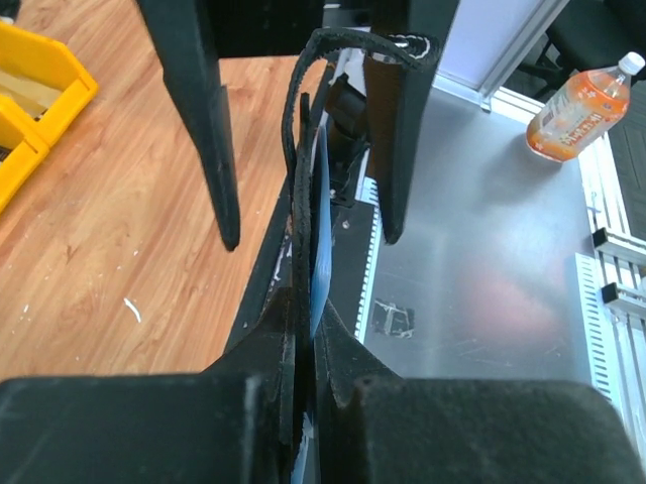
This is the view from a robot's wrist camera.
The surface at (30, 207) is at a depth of 50 cm.
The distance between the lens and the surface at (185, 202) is 56 cm.
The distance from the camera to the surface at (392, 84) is 13 cm.
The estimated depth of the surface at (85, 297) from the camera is 47 cm.
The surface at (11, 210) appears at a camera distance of 49 cm.
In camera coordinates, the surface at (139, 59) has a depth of 66 cm.
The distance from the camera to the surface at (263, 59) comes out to 74 cm.
